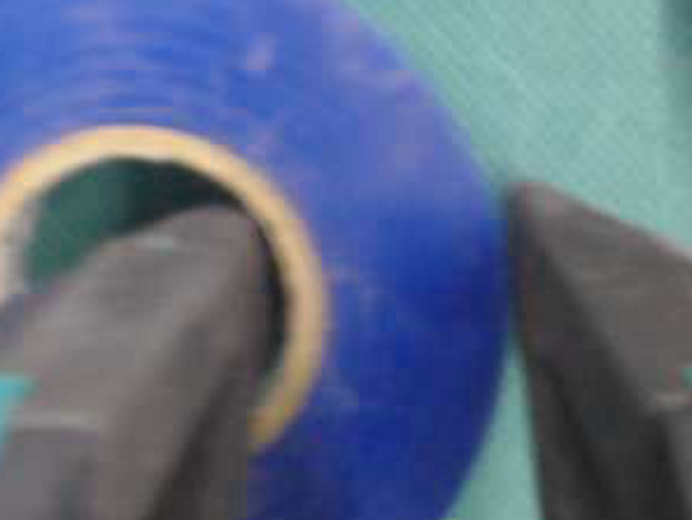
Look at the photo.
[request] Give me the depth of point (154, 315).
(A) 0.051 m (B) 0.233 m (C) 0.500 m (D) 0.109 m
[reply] D
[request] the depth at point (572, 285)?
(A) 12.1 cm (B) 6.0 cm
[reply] A
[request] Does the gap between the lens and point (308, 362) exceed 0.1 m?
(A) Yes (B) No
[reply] A
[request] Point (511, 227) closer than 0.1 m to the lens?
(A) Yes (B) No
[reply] B
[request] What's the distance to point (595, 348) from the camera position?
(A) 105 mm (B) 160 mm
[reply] A
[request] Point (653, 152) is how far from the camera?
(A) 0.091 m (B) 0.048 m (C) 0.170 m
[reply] C
